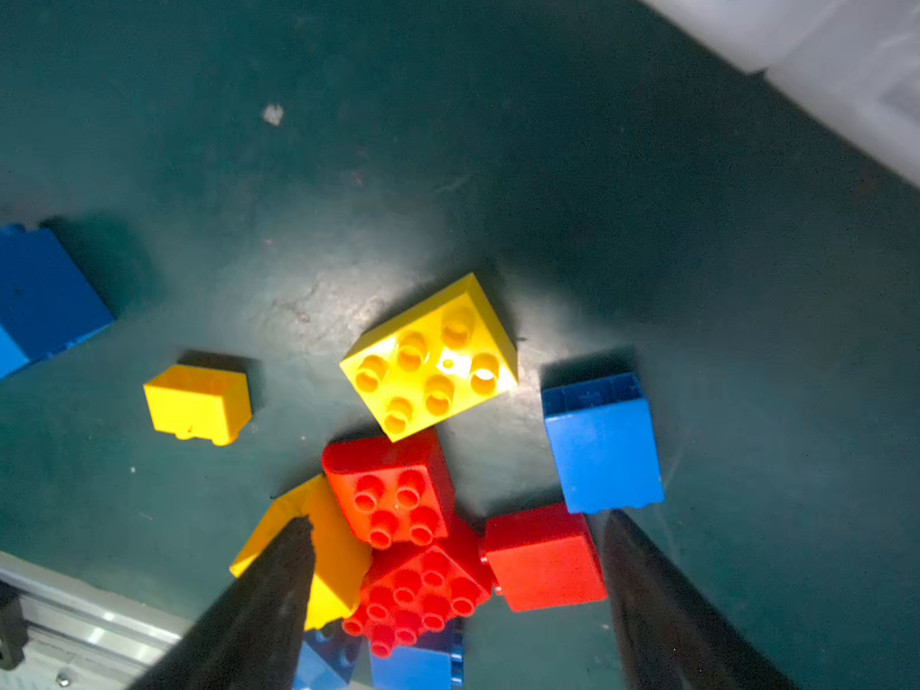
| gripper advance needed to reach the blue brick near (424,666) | 0.03 m. |
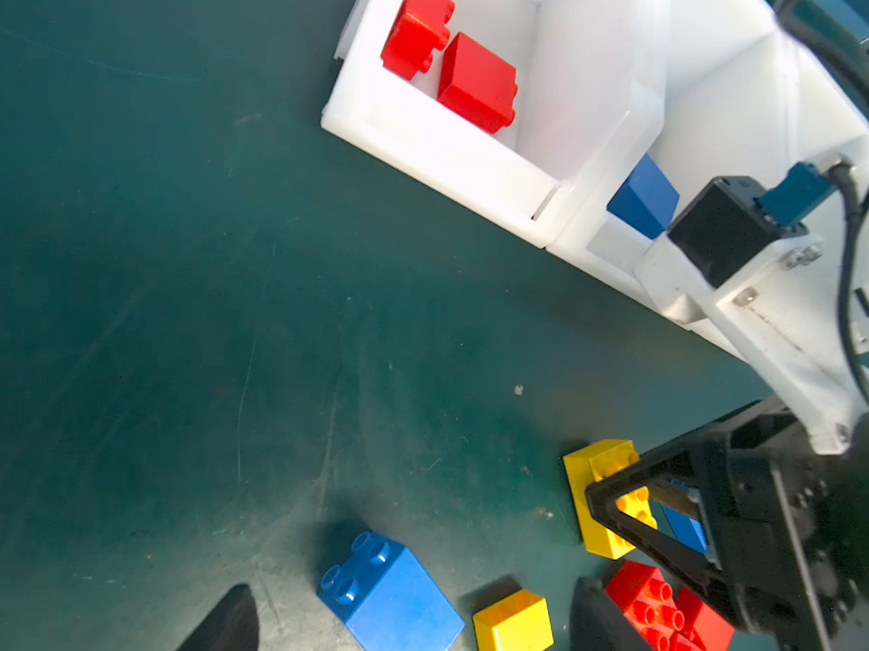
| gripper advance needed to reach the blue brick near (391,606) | 0.04 m. |
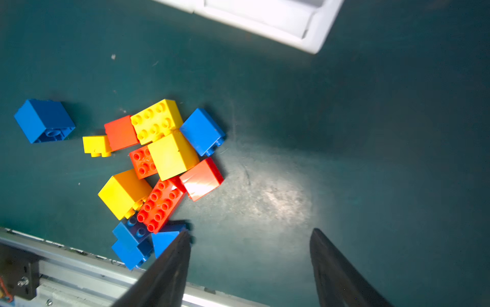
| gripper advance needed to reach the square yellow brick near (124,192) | 0.09 m. |
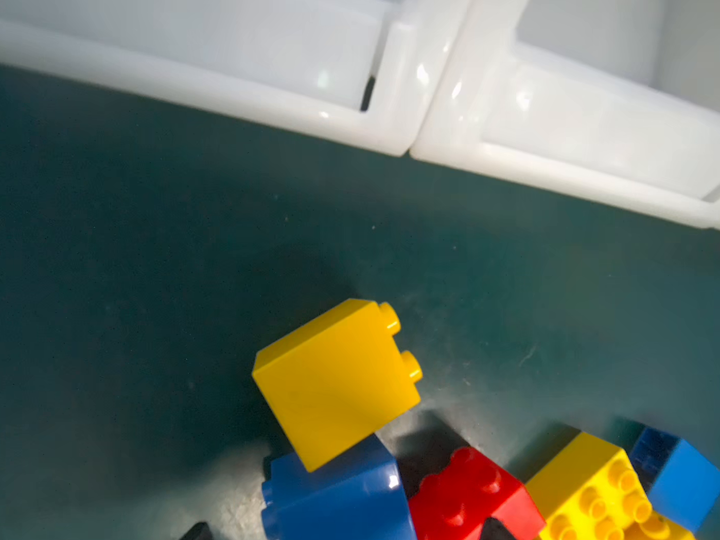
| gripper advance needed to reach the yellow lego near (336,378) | 0.02 m. |
